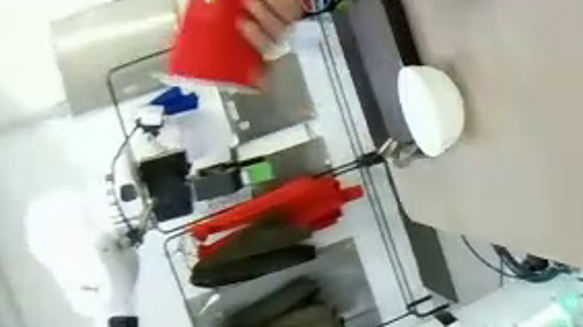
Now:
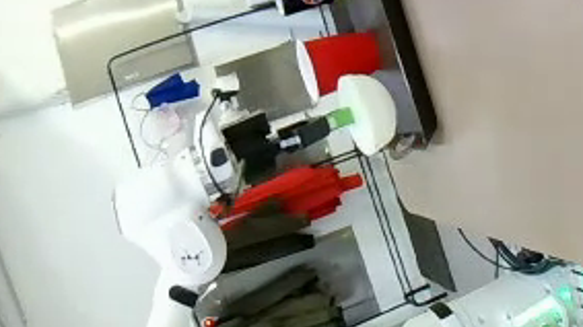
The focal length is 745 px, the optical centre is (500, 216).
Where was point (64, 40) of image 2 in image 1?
[64, 52]
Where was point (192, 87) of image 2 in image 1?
[191, 99]
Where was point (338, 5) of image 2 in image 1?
[340, 13]
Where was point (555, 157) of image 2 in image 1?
[561, 162]
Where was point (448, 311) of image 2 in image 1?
[452, 319]
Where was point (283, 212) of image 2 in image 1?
[284, 224]
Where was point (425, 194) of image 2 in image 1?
[429, 202]
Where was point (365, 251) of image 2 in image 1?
[367, 262]
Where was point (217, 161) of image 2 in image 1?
moved
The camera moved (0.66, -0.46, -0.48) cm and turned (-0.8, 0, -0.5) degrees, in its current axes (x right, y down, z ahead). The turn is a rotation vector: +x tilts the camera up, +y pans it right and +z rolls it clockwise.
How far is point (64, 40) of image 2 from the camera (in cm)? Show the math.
Same point in image 1: (64, 52)
Lens distortion: too large to triangulate
Estimated depth ≈ 358.5 cm
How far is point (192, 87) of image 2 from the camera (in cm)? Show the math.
Same point in image 1: (191, 99)
Lens distortion: too large to triangulate
Estimated depth ≈ 385.7 cm
